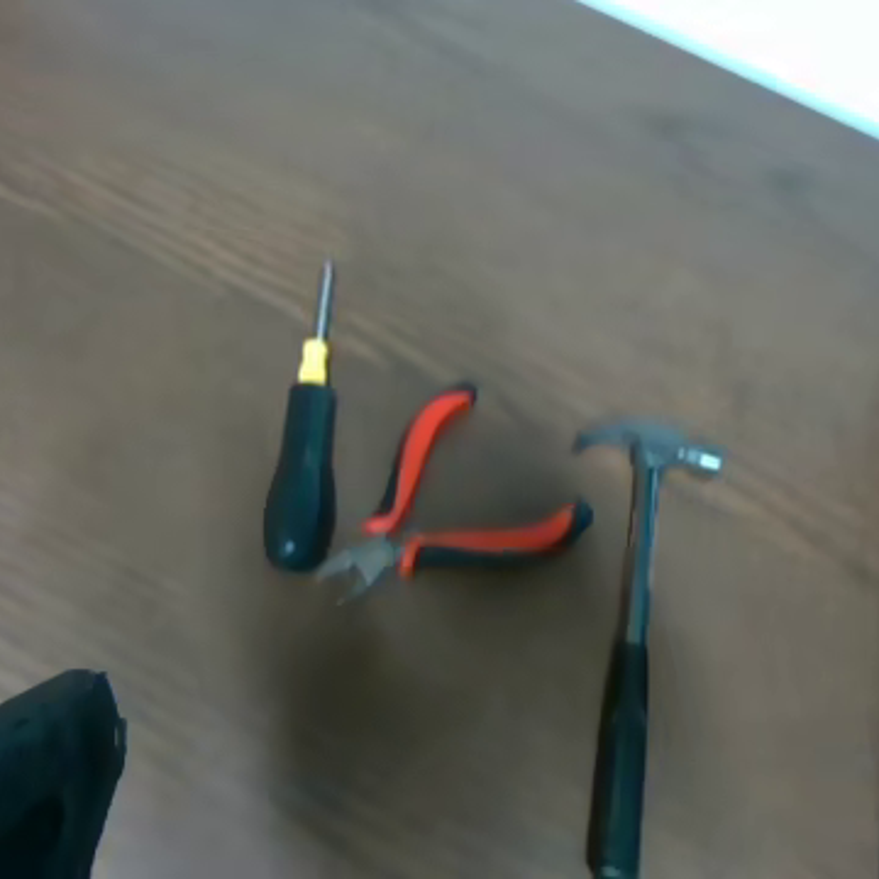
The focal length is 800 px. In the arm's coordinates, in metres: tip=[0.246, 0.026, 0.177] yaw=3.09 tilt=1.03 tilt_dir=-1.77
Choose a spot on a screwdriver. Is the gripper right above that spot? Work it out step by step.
Screwdriver: at (299, 504)
Where the gripper would land: (357, 851)
Gap right in the image ≈ -0.034 m
Gap up in the image ≈ 0.110 m
Image right, in the arm's axes = (cos(yaw), sin(yaw)) = (cos(3.09), sin(3.09)) = (-0.999, 0.052)
Image up, in the arm's axes = (-sin(yaw), cos(yaw)) = (-0.052, -0.999)
Move = gap right * image right + gap up * image up = -0.034 * (-0.999, 0.052) + 0.110 * (-0.052, -0.999) = (0.028, -0.112) m
New position = tip + move = (0.246, 0.026) + (0.028, -0.112) = (0.274, -0.086) m
Length of the move = sqrt(0.028^2 + (-0.112)^2) = 0.115 m
Lined up (within 0.02 m)? 0.115 >= 0.02, so no
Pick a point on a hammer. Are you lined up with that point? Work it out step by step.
Hammer: at (658, 448)
Where the gripper would land: (357, 851)
Gap right in the image ≈ 0.112 m
Gap up in the image ≈ 0.160 m
Image right, in the arm's axes = (cos(yaw), sin(yaw)) = (cos(3.09), sin(3.09)) = (-0.999, 0.052)
Image up, in the arm's axes = (-sin(yaw), cos(yaw)) = (-0.052, -0.999)
Move = gap right * image right + gap up * image up = 0.112 * (-0.999, 0.052) + 0.160 * (-0.052, -0.999) = (-0.120, -0.154) m
New position = tip + move = (0.246, 0.026) + (-0.120, -0.154) = (0.126, -0.128) m
Length of the move = sqrt((-0.120)^2 + (-0.154)^2) = 0.195 m
Lined up (within 0.02 m)? 0.195 >= 0.02, so no
